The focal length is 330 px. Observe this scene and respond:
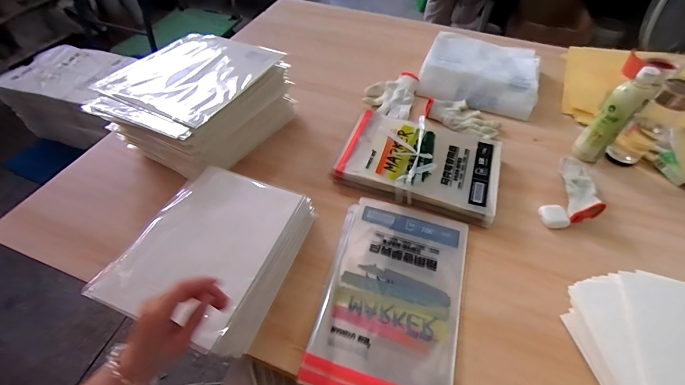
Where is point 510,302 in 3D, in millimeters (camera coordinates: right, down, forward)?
(281, 184, 552)

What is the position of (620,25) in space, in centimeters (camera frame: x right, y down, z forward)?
(178.2, -107.2, 210.9)

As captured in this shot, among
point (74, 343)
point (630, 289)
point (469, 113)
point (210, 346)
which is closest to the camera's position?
point (210, 346)

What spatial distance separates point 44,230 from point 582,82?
136.5cm

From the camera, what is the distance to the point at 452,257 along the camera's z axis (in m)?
0.594

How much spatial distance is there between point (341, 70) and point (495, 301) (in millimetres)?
1026

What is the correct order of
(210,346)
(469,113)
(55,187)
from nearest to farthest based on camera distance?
(210,346)
(55,187)
(469,113)

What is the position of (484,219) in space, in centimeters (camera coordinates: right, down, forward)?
(27.3, 5.3, 63.3)

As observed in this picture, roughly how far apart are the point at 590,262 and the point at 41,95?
6.960 feet

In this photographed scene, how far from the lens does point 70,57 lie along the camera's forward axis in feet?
4.981

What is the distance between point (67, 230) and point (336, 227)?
53.3cm

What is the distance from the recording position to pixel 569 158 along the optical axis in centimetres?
75.6

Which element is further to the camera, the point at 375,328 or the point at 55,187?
the point at 55,187

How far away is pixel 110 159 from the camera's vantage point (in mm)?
771

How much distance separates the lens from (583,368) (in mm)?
483

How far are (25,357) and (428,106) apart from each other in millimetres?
1735

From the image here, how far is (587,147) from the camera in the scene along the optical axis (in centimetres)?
74.0

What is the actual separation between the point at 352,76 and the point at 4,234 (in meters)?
1.104

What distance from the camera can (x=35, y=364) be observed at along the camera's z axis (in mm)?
1219

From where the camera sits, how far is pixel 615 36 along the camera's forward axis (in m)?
2.157

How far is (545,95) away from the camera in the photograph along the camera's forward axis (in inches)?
37.01

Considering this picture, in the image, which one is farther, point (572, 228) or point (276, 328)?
point (572, 228)
